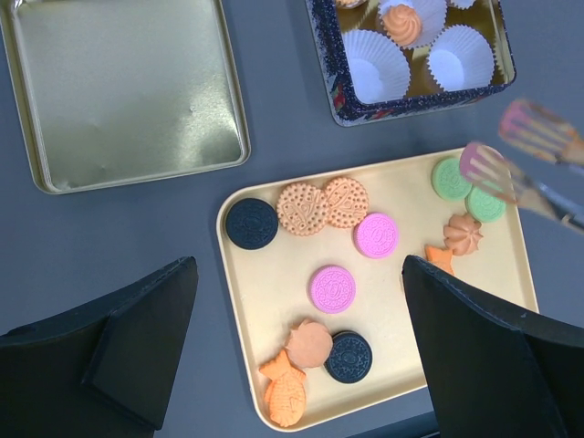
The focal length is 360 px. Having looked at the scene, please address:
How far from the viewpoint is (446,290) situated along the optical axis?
105 millimetres

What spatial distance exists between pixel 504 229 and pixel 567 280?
4.07 inches

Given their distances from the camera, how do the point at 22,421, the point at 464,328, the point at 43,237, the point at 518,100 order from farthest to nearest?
the point at 518,100
the point at 43,237
the point at 464,328
the point at 22,421

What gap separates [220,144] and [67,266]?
0.535ft

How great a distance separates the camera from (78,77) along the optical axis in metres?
0.298

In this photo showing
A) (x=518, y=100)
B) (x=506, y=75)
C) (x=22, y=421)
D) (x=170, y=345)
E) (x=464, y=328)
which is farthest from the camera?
(x=518, y=100)

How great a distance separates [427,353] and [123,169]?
10.98 inches

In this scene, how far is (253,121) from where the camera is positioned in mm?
330

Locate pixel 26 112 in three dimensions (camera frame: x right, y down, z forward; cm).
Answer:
(-22.1, -8.7, 28.8)

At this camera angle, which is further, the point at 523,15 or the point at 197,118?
the point at 523,15

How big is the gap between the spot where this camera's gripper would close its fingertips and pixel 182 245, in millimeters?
191

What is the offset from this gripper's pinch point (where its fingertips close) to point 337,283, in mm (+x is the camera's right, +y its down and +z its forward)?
(37, 40, 182)

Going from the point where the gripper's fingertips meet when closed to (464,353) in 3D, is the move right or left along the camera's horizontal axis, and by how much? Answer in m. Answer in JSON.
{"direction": "right", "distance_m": 0.043}

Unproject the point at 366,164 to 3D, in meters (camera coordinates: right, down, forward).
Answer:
(0.069, -0.054, 0.352)

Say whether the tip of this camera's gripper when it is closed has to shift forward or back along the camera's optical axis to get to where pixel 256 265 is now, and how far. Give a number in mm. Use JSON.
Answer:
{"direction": "forward", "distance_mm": 173}

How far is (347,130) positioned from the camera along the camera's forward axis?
34.9 cm

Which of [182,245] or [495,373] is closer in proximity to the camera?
[495,373]

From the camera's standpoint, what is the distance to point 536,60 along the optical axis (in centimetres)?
40.2

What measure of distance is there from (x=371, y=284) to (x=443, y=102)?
187mm

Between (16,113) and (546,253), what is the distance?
533mm

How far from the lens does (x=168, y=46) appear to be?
31.5 centimetres

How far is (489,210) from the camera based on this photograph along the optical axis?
1.212ft

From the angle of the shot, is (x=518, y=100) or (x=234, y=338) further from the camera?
(x=518, y=100)

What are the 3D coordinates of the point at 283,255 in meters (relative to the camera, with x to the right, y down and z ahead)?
(-0.012, 0.033, 0.328)

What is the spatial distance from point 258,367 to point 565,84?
0.460 m

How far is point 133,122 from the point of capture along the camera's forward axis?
1.004ft

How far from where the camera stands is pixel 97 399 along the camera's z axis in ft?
0.256
